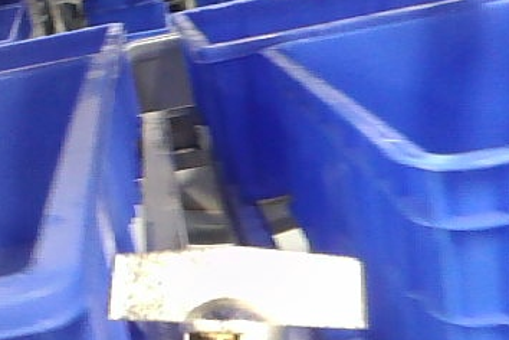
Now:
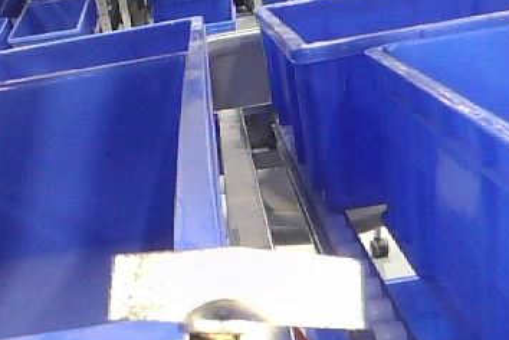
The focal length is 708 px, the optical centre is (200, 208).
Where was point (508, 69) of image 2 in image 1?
[394, 64]
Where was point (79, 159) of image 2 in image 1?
out of view
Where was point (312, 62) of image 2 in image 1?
[215, 62]
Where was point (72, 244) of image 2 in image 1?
out of view
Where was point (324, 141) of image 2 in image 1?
[232, 137]
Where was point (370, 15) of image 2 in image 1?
[283, 18]
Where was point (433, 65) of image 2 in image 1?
[326, 62]
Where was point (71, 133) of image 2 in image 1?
out of view
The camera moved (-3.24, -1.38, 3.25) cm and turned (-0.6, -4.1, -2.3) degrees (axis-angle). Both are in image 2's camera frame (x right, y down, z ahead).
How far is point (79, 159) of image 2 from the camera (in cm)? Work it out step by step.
Same point in image 1: out of view, so can't triangulate
Estimated depth ~ 66.0 cm
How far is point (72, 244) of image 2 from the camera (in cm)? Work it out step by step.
Same point in image 1: out of view, so can't triangulate
Estimated depth ~ 68.6 cm
